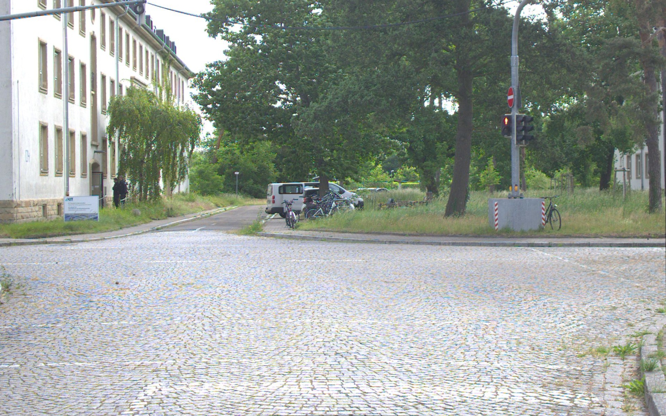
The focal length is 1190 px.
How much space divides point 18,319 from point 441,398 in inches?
283

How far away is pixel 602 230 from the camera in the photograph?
33299 mm

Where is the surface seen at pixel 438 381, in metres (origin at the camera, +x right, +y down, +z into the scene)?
(0.86, 1.41, 9.48)

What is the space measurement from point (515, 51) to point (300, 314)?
2426 cm

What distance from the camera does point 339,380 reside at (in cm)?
955

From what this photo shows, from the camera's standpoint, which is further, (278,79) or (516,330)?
(278,79)

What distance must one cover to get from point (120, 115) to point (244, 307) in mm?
53047

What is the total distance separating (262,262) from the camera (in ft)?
77.4

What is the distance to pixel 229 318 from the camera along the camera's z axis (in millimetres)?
13659

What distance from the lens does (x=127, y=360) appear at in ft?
35.0

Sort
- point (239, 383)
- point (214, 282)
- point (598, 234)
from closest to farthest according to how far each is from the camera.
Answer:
point (239, 383)
point (214, 282)
point (598, 234)

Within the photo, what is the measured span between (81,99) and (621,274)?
39.4 meters

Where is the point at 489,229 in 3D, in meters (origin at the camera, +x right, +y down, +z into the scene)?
(4.56, 0.74, 34.08)

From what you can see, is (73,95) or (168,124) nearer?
(73,95)

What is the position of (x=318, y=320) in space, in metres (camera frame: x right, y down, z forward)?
(-0.14, 1.33, 13.65)

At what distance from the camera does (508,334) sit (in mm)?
12477

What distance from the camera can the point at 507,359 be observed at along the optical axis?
35.2ft

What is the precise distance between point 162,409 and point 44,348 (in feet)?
12.4

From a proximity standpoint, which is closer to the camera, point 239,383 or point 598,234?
point 239,383

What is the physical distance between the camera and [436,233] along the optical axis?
34841 mm

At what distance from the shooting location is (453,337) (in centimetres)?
1216

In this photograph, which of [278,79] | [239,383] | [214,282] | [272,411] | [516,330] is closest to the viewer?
[272,411]

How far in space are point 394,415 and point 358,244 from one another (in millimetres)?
22820
